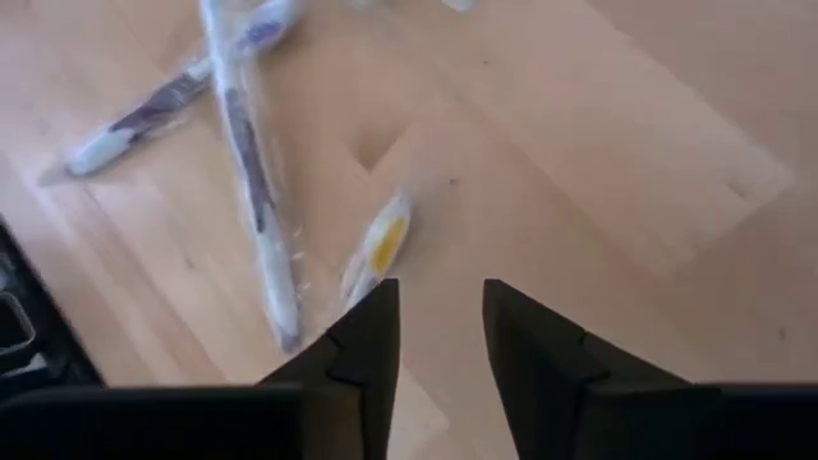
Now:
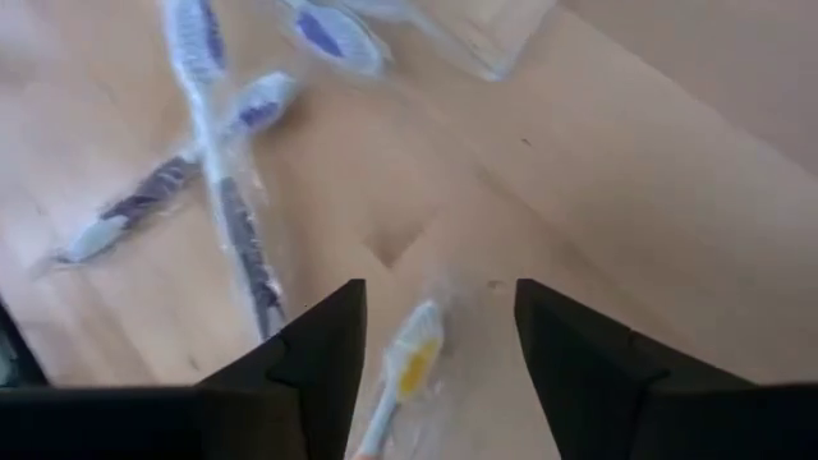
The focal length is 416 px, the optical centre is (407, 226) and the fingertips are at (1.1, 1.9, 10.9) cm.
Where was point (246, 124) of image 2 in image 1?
[252, 41]
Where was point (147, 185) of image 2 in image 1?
[156, 98]
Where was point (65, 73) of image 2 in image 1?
out of view
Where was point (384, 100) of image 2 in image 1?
[372, 24]
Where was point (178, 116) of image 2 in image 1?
[189, 36]
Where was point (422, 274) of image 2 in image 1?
[396, 175]
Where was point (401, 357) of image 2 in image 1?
[375, 239]
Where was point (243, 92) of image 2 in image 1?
[251, 13]
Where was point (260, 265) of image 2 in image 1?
[258, 163]
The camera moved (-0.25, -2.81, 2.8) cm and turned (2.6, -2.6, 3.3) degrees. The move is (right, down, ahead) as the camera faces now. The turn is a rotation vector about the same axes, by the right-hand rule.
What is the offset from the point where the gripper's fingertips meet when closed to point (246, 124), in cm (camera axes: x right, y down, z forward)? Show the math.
Match in image 1: (252, 41)
Lens distortion: small
Corrected for the turn = (252, 41) rotated by (-2.6, 2.6, -3.3) degrees = (266, 74)
Parallax in y = 74 - 124 = -50 px
Pixels from centre = 74 - 226 = -152 px
Depth = (focal length × move down - pixels from centre × move ahead) / parallax = (416 × (-2.81) - (-152) × 2.8) / (-50) = (-1168.96 - (-425.6)) / (-50) = -743.36 / (-50) = 14.9 cm
Right of the camera = (x - centre x) × depth / focal length = (246 - 407) × 14.9 / 416 = -5.8 cm
Down from the camera = (y - centre y) × depth / focal length = (124 - 226) × 14.9 / 416 = -3.7 cm
Offset = (right, down, depth) - fingertips = (-5.8, -3.7, 14.9) - (1.1, 1.9, 10.9) = (-6.9, -5.6, 4.0) cm
Would the fingertips close on that exact spot? no
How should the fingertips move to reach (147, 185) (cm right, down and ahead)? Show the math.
Match in image 1: (156, 98)
Lens distortion: small
Corrected for the turn = (156, 98) rotated by (-2.6, 2.6, -3.3) degrees = (178, 135)
Parallax in y = 135 - 185 = -50 px
Pixels from centre = 135 - 226 = -91 px
Depth = (focal length × move down - pixels from centre × move ahead) / parallax = (416 × (-2.81) - (-91) × 2.8) / (-50) = (-1168.96 - (-254.8)) / (-50) = -914.16 / (-50) = 18.3 cm
Right of the camera = (x - centre x) × depth / focal length = (147 - 407) × 18.3 / 416 = -11.4 cm
Down from the camera = (y - centre y) × depth / focal length = (185 - 226) × 18.3 / 416 = -1.8 cm
Offset = (right, down, depth) - fingertips = (-11.4, -1.8, 18.3) - (1.1, 1.9, 10.9) = (-12.5, -3.7, 7.4) cm
Would the fingertips close on that exact spot? no
